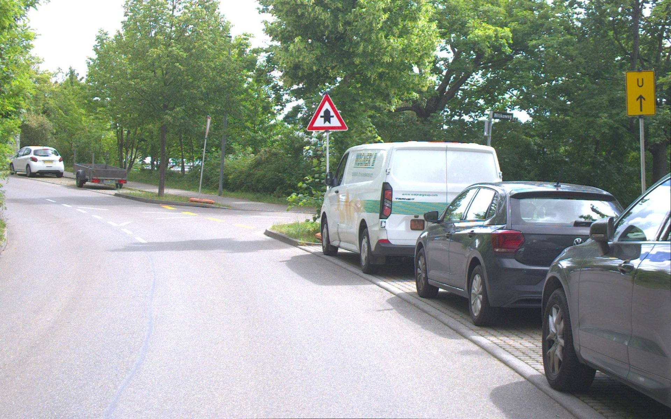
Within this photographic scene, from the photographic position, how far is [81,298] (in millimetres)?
15179

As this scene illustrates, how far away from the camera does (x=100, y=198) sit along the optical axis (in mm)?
42665

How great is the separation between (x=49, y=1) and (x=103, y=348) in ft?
42.2

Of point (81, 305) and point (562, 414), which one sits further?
point (81, 305)

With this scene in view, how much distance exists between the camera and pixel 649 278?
6.65 meters

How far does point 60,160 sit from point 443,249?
45971 millimetres

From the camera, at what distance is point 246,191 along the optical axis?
4721cm

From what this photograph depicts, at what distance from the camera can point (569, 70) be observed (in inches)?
1626

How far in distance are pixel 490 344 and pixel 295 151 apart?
35.5 m

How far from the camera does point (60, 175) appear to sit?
58.8 meters

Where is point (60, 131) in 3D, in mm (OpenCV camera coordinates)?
(-15883, -4300, 69770)

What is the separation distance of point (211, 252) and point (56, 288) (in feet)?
20.2

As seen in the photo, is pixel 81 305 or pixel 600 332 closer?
pixel 600 332

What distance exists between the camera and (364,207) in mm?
18383

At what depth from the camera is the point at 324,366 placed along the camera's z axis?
9.94 m

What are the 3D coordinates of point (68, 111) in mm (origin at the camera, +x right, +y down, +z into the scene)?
(-16402, -5749, 74216)

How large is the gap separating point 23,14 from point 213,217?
1455 cm

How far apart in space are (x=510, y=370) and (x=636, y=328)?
2782mm

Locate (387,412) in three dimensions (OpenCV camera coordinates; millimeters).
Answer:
(358, 1369, 7950)

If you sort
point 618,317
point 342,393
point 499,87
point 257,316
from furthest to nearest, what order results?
point 499,87
point 257,316
point 342,393
point 618,317

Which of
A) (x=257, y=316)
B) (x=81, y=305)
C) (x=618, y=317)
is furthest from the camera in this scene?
(x=81, y=305)

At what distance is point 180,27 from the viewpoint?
42.6 m

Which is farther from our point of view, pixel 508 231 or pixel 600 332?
pixel 508 231
